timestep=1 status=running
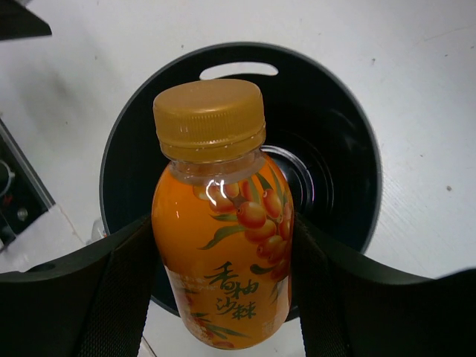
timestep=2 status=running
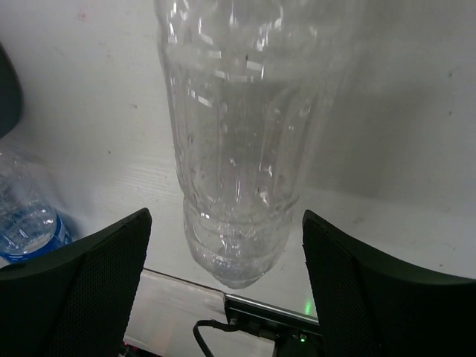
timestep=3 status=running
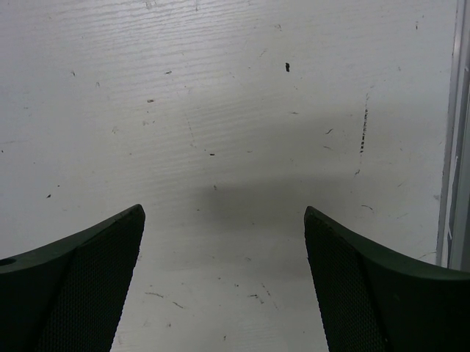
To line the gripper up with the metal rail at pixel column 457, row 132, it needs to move 15.4cm to the right.
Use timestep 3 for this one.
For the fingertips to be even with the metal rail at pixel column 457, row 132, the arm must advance 6.4cm.
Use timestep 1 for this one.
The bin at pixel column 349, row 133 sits 20.9cm from the camera.
